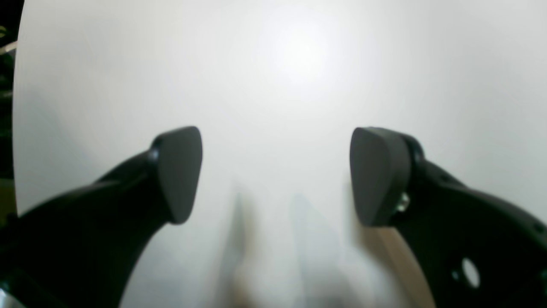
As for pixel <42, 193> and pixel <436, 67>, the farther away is pixel <42, 193>.
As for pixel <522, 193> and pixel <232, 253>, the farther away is pixel <232, 253>.
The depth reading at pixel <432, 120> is 15.6 cm.
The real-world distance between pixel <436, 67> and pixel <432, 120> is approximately 3.6 cm.
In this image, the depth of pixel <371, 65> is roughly 16.6 cm.
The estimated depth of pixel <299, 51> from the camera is 17.8 cm.
